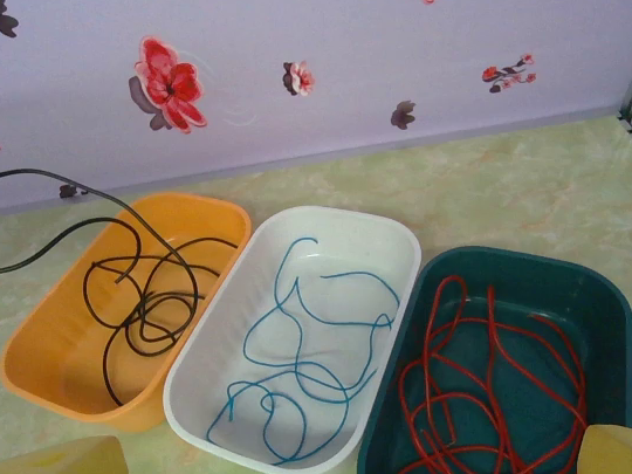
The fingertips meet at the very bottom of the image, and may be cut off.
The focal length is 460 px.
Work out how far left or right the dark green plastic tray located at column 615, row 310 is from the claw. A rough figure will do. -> 8 in right.
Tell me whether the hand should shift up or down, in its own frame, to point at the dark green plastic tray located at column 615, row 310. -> Down.
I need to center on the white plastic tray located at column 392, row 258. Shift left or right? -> Right.
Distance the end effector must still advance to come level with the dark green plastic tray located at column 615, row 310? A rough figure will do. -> Roughly 9 in.
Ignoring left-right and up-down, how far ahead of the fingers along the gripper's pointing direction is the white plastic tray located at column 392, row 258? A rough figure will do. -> Roughly 14 in.
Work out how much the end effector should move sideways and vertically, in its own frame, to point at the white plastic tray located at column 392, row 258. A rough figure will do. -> 2 in right, 4 in down.
